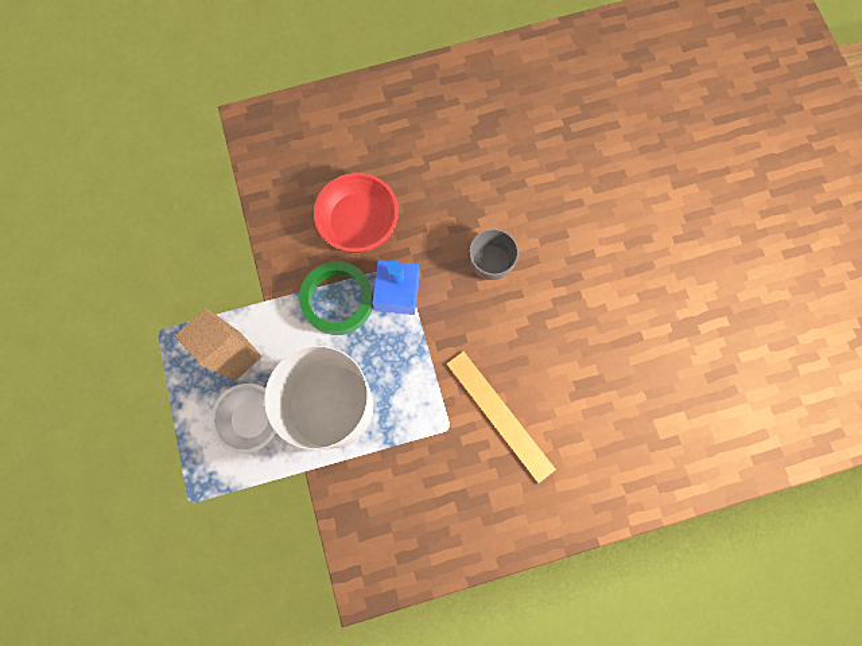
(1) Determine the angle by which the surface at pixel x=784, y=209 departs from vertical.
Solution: 90 degrees
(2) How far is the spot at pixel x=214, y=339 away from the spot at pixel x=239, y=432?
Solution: 16.4 centimeters
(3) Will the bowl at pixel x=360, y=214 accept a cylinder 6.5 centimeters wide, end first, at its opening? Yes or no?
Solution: yes
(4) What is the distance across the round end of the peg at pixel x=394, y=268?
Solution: 1.9 centimeters
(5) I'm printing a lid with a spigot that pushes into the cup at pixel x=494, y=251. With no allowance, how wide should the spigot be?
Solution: 6.3 centimeters
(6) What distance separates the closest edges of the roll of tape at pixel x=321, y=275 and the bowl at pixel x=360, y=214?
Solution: 1.5 centimeters
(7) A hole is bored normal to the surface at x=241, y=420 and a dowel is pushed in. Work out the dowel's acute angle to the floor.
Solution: 90 degrees
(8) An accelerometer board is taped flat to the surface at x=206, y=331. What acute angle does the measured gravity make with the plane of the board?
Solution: 90 degrees
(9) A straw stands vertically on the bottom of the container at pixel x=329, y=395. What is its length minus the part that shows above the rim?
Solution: 10.9 centimeters
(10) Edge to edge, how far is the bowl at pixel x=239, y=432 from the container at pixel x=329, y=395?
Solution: 0.9 centimeters
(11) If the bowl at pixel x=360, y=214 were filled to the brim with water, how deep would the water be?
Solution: 2.6 centimeters
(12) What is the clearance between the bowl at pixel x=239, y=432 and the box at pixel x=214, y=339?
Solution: 1.2 centimeters
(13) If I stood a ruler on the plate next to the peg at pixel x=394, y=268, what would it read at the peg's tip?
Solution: 3.8 centimeters
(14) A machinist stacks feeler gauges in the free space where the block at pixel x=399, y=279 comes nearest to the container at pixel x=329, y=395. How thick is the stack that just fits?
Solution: 8.8 centimeters
